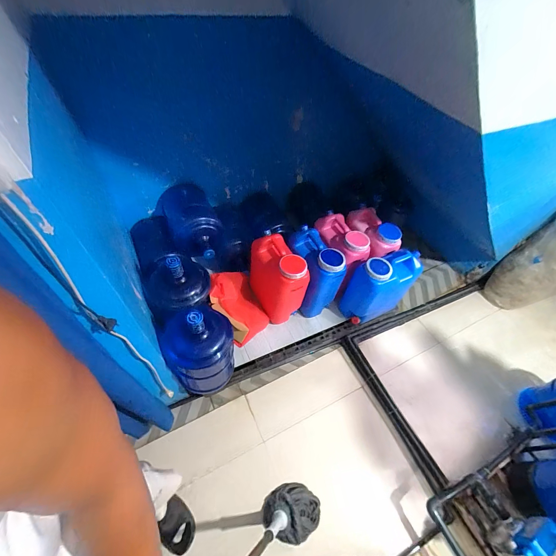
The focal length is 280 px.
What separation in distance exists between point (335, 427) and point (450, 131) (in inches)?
54.69

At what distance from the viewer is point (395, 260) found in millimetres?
1245

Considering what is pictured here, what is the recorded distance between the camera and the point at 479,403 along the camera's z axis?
59.30 inches

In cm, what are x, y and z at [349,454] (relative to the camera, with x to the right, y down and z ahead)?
(33.1, 81.5, 128.2)

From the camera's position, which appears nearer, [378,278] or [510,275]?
[378,278]

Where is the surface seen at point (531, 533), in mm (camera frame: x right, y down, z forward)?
(797, 804, 872)

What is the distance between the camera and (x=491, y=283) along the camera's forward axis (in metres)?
1.713

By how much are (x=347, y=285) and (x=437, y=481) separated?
925mm

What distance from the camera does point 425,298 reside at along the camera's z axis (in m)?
1.796

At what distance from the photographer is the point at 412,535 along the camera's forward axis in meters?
1.103

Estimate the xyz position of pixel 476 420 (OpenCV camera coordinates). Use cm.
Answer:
(103.6, 74.4, 144.8)

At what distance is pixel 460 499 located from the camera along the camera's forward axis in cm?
114.2

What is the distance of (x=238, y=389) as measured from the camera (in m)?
1.391

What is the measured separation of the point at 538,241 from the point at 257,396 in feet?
5.559

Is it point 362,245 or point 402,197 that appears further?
point 402,197

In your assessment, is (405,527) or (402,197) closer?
(405,527)

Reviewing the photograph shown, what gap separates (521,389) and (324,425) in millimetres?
1102

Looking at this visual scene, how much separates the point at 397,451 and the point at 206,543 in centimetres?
88.0

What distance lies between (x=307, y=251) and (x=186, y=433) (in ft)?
3.254

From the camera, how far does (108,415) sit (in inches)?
11.63

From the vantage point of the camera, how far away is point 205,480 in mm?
1165
